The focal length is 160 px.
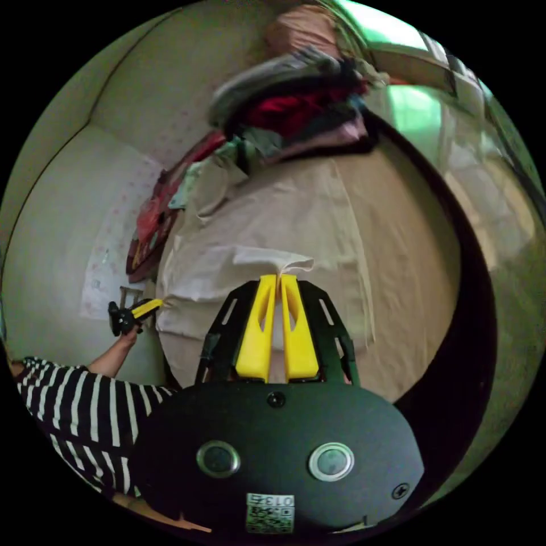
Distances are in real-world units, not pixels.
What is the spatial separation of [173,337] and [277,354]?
14.76 inches

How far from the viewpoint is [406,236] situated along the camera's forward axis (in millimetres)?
179

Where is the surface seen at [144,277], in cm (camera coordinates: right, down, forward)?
(-142.3, 1.3, 141.8)

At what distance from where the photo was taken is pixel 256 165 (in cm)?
42.3

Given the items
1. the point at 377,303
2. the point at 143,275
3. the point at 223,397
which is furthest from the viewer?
the point at 143,275

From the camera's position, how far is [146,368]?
129.9 centimetres

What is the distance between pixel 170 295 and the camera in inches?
17.70

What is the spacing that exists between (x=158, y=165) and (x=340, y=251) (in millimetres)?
3021

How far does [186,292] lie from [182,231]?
310 millimetres

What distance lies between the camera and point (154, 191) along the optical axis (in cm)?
172.8

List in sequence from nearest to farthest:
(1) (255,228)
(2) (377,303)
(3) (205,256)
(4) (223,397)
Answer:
(4) (223,397) < (2) (377,303) < (1) (255,228) < (3) (205,256)

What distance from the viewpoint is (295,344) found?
2.69 inches

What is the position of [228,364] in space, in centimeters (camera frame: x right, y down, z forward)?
(-1.9, 3.7, 6.0)

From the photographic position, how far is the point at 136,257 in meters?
1.394

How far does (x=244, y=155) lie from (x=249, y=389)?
61.7 centimetres

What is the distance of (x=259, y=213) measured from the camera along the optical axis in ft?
1.146

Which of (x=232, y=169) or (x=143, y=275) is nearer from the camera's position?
(x=232, y=169)

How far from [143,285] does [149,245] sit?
2.201ft

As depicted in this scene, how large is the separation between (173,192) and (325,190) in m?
1.511

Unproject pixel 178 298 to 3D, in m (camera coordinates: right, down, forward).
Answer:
(-0.282, 0.066, 0.421)

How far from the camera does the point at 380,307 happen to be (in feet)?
0.591

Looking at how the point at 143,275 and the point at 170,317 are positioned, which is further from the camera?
the point at 143,275

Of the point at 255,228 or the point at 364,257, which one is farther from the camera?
the point at 255,228
